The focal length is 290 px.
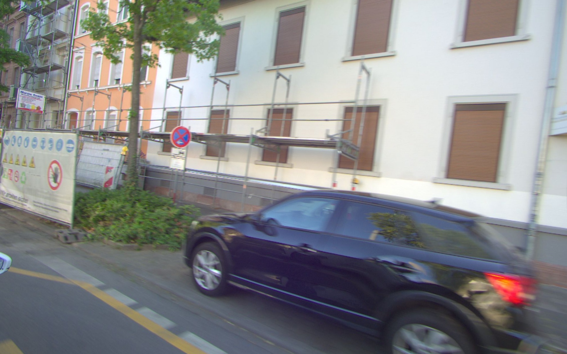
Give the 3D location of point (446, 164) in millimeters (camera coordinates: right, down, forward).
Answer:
(3950, -474, 7097)

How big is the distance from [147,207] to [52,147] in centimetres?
238

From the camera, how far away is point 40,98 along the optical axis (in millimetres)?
17401

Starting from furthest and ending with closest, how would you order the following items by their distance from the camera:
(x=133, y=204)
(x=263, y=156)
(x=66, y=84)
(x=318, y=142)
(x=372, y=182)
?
1. (x=66, y=84)
2. (x=263, y=156)
3. (x=372, y=182)
4. (x=318, y=142)
5. (x=133, y=204)

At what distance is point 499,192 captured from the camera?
21.5 ft

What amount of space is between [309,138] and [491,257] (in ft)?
18.0

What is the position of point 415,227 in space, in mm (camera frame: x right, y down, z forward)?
(1153, 366, 2578)

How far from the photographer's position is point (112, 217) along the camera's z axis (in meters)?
5.85

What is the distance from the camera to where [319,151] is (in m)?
8.95

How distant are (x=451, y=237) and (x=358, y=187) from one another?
19.4ft

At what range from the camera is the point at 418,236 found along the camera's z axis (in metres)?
2.48

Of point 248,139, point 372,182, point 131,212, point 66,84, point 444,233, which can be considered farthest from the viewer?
point 66,84

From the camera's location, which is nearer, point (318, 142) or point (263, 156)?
point (318, 142)

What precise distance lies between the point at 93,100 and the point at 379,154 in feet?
45.7

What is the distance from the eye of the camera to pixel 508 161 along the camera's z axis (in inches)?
255

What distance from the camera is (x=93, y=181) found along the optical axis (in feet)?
38.8

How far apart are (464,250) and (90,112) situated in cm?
1995

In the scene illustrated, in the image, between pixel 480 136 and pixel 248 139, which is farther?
pixel 248 139

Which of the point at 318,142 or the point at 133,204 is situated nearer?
the point at 133,204

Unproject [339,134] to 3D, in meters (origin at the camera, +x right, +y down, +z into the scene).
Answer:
(1.32, -1.18, 7.06)

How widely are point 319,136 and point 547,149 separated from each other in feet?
17.4

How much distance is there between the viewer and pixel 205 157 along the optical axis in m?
11.5

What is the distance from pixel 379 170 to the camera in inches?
314
